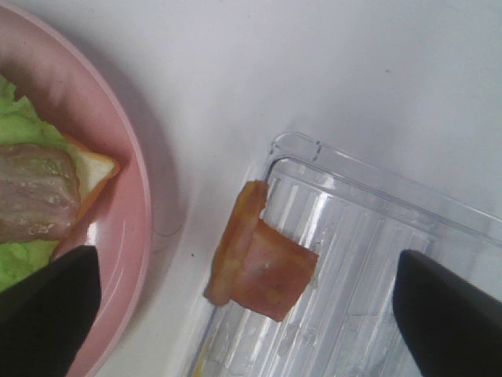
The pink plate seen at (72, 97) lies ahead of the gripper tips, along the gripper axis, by 4 inches.
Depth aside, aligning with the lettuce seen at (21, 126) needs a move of 4 inches left and 1 inch up.
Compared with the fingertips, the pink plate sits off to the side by 3 inches left.
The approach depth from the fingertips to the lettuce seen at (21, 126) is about 3 inches.
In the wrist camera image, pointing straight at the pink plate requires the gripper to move up.
